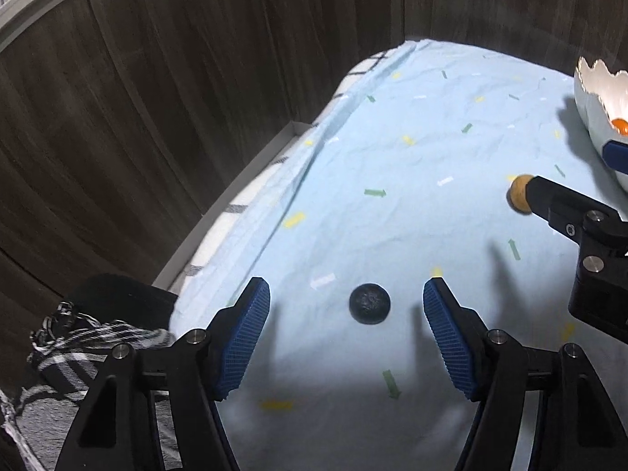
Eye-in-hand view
What's the actual width across the dark round fruit? Answer: 2.2 cm.
Tell me how far into the scene the light blue cloth sits, measured from the camera. Answer: 20.8 cm.
Say the depth of the dark round fruit. Answer: 13.7 cm.
